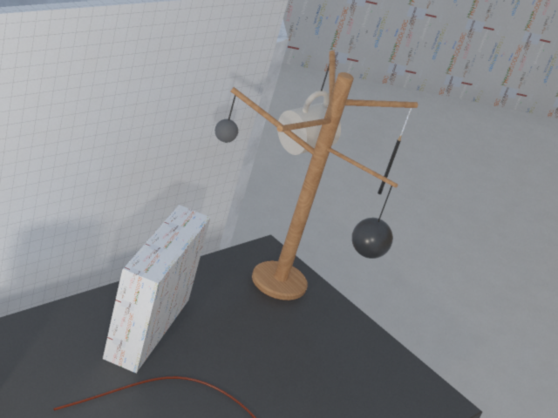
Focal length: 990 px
Between the point at <187, 97> and the box at <155, 287>, the one more in the foreground is the box at <155, 287>.
Of the point at <487, 124> and the ball at <372, 238>, the one sitting further away is the point at <487, 124>.
The point at <144, 266> is at a depth of 1.42 m.
